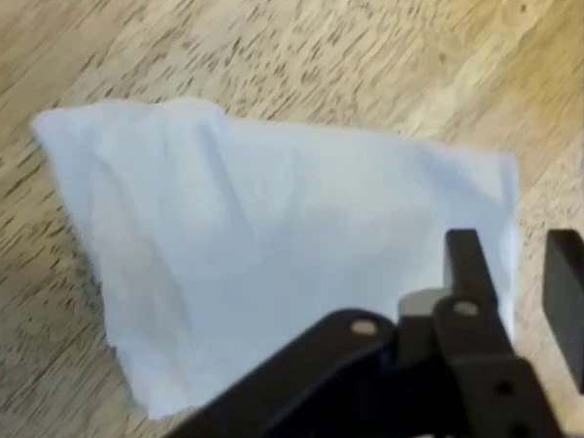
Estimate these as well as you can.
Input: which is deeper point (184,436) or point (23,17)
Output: point (23,17)
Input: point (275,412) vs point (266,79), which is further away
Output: point (266,79)
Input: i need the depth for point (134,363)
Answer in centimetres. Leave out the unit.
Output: 30.1
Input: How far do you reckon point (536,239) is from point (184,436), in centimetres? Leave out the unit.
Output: 30.1
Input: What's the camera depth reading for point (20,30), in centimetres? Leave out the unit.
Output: 25.0
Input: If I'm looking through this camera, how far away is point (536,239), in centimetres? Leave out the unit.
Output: 36.4
